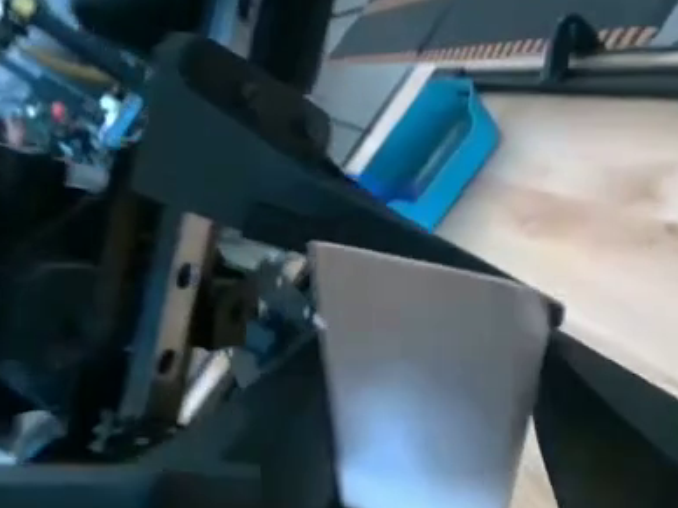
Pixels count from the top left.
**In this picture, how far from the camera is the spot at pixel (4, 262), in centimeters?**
12.9 cm

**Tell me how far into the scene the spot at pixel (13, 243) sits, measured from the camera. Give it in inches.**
5.1 in

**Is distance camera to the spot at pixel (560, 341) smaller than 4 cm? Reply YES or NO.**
NO

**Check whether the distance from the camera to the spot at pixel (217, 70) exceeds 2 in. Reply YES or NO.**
YES

